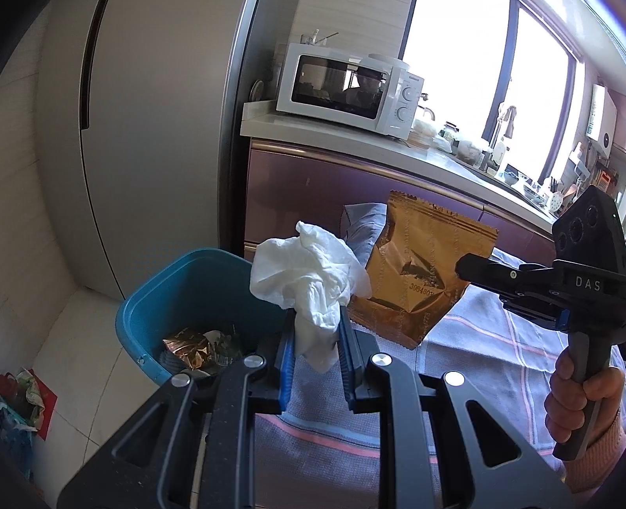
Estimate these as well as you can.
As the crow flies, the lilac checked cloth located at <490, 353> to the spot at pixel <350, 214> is 36.2 centimeters.
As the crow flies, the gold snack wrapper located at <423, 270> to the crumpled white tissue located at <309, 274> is 9.3 centimeters.
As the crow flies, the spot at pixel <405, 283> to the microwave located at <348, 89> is 70.6 centimeters.
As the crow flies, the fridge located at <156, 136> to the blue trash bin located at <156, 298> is 41.5 centimeters.
